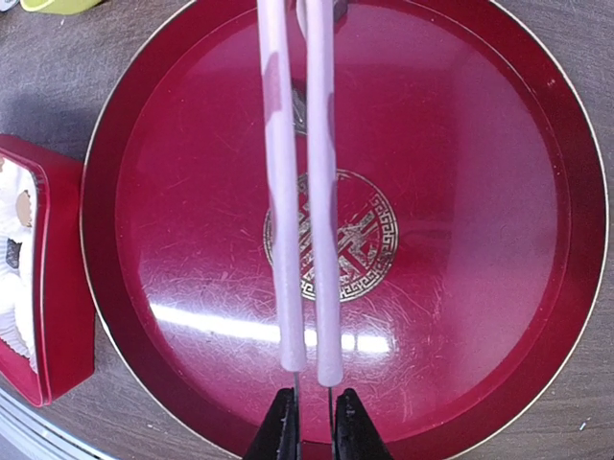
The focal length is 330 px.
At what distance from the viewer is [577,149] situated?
5.16 inches

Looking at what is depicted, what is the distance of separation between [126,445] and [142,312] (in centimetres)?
16.0

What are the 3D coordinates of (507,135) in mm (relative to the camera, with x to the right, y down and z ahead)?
(104, -49, 147)

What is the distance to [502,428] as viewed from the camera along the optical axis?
0.139 meters

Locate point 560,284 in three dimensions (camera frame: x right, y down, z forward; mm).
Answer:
(144, 33, 148)

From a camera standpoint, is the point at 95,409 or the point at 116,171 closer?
the point at 116,171

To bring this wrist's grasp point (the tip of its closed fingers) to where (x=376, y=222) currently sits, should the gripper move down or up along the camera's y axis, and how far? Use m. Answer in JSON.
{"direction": "up", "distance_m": 0.057}

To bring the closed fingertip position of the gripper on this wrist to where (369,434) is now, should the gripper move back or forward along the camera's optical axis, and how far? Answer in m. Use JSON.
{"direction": "back", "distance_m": 0.028}

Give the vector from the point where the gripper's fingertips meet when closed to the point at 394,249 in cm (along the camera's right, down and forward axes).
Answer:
(4.1, -4.3, 7.1)

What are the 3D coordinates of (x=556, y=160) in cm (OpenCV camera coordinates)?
(13.6, -3.7, 14.3)

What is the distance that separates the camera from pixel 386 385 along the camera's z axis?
172 mm

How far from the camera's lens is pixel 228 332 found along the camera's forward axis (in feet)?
0.599

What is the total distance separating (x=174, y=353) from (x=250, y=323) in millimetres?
64

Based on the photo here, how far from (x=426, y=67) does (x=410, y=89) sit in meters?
0.016

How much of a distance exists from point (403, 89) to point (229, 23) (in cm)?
10.8

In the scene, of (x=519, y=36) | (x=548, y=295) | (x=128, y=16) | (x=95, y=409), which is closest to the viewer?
(x=519, y=36)

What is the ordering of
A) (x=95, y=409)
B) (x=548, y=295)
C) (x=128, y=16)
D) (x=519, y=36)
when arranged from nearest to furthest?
(x=519, y=36)
(x=548, y=295)
(x=128, y=16)
(x=95, y=409)

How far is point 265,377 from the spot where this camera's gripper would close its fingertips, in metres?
0.102

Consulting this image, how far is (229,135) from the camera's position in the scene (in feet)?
0.557

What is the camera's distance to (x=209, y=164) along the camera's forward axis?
17.3cm

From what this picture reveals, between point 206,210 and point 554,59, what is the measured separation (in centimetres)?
20.4

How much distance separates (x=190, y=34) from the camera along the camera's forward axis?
0.157 meters

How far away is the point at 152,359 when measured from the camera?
0.610 ft

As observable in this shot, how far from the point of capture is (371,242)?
0.164 meters

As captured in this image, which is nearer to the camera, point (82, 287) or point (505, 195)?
point (505, 195)
